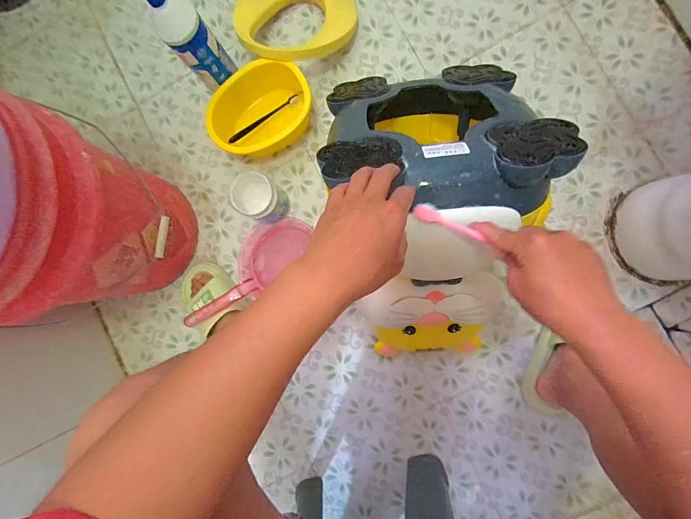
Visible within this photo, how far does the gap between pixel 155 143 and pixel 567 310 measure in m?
0.840

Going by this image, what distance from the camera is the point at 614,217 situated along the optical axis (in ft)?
2.077

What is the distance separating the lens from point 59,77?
748 millimetres

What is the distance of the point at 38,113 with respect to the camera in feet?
1.329

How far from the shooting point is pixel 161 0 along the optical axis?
480 mm

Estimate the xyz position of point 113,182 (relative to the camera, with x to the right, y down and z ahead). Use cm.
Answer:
(-34.1, -11.4, 47.6)

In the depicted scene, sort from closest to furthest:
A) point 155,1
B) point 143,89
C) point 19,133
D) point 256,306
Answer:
point 256,306, point 19,133, point 155,1, point 143,89

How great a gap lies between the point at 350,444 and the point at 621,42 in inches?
39.08

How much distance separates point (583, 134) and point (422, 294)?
47.5 cm

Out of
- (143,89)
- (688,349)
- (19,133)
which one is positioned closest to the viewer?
(19,133)

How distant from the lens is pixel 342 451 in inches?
26.87

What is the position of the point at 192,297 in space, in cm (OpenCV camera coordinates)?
(-32.1, 7.9, 67.9)

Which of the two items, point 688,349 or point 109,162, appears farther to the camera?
point 688,349

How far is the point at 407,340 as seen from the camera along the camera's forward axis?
25.99 inches

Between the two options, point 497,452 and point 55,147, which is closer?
point 55,147

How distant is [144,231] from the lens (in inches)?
21.36

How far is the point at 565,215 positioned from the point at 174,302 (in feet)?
2.796

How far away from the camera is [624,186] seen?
0.646 metres

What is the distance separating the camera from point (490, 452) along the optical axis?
64.9cm

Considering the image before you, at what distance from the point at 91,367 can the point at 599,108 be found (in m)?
1.176

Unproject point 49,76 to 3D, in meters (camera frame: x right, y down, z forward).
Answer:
(-0.676, -0.418, 0.738)

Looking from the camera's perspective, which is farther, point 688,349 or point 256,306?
point 688,349

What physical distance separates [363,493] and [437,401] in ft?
0.811
